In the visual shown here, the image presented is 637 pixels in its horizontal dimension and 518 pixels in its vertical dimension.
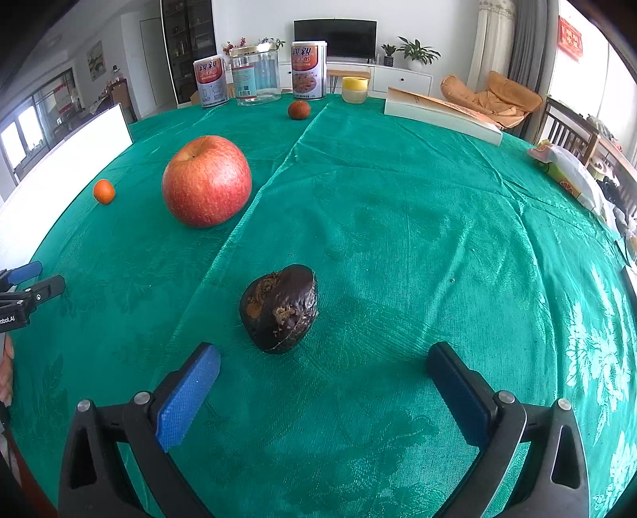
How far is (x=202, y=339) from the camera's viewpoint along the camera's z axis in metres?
0.116

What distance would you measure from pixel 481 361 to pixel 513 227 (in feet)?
0.455

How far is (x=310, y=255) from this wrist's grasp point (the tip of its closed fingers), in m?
0.053

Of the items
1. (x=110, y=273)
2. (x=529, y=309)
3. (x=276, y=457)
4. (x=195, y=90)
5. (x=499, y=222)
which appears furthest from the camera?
(x=195, y=90)

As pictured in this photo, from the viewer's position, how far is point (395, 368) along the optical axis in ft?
0.354

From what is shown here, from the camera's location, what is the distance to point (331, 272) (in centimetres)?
14.1

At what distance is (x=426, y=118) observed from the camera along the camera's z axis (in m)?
0.307

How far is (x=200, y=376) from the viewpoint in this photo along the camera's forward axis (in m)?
0.087

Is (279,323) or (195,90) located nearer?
(279,323)

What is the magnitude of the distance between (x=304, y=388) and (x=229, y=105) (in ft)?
1.718

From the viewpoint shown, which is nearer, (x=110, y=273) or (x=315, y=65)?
(x=110, y=273)

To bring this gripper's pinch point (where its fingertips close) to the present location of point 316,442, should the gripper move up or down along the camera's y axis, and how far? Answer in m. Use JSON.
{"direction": "down", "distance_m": 0.036}

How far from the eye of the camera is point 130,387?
96 millimetres

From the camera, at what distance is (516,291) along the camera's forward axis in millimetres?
131

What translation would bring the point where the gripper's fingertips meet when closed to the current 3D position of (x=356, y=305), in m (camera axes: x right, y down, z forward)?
(0.017, -0.020, -0.001)

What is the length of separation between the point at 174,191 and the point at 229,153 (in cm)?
4.3

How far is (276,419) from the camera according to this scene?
0.095 metres

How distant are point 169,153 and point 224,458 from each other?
1.158 feet

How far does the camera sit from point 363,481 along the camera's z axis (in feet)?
0.250

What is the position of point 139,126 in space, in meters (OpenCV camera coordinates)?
(-0.482, -0.390, 0.423)

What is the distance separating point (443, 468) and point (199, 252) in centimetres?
19.0

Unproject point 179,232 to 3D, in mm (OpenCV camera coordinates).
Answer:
(-110, -32, 165)

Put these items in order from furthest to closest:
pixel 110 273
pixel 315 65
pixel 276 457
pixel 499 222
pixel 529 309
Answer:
1. pixel 315 65
2. pixel 499 222
3. pixel 110 273
4. pixel 529 309
5. pixel 276 457

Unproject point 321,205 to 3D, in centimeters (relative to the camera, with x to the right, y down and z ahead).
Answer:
(0.0, -5.2, 17.8)

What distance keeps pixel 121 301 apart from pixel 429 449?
0.669 ft

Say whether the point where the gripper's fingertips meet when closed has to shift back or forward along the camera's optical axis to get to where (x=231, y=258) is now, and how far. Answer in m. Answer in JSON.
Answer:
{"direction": "forward", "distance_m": 0.019}
